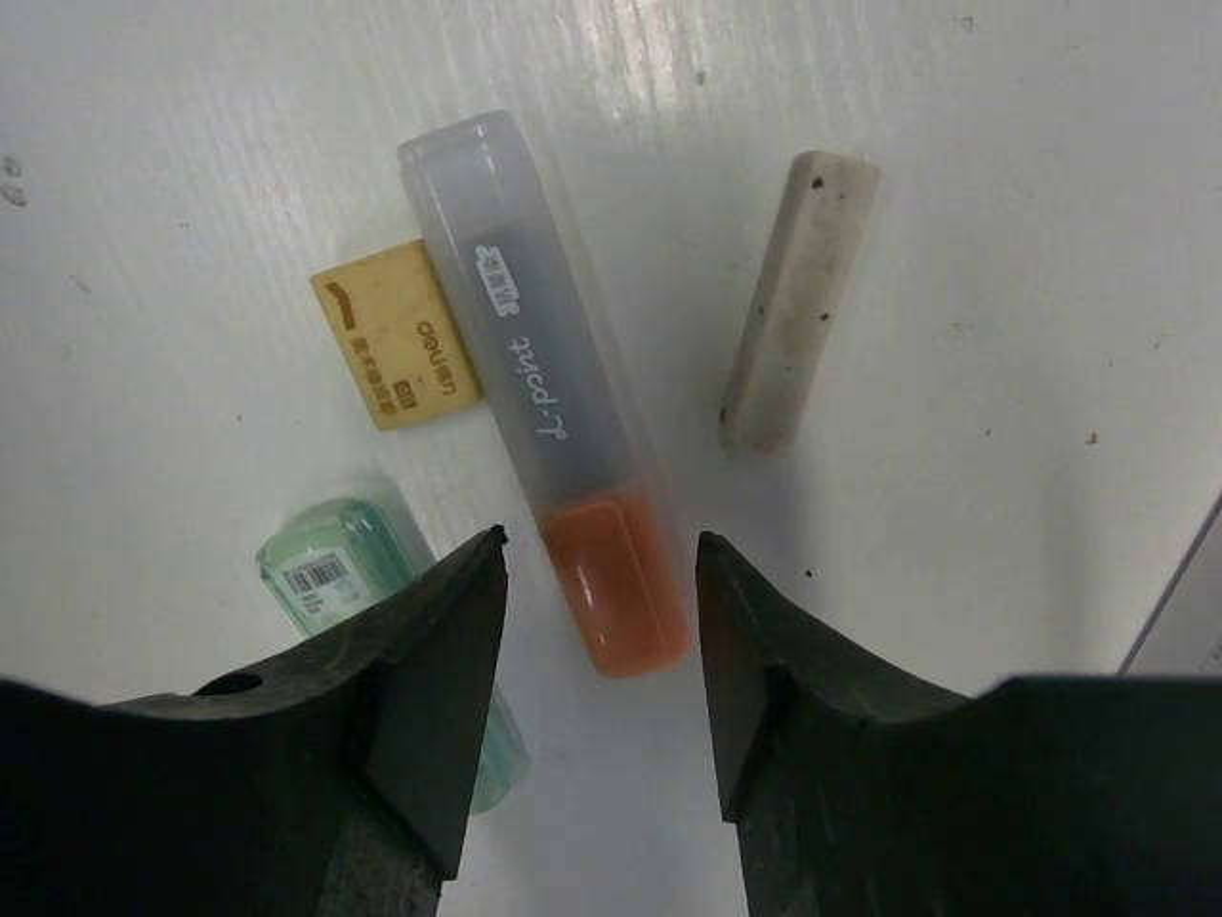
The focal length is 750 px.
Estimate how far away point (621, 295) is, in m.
0.148
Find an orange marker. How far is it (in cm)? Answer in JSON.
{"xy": [556, 461], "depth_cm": 14.6}
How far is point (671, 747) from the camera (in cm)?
18.8
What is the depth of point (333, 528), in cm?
15.4
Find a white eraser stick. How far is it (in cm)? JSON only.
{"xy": [800, 304], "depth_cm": 12.9}
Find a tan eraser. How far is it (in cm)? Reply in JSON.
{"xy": [396, 339], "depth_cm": 13.9}
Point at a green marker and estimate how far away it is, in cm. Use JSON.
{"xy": [354, 562], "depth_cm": 15.5}
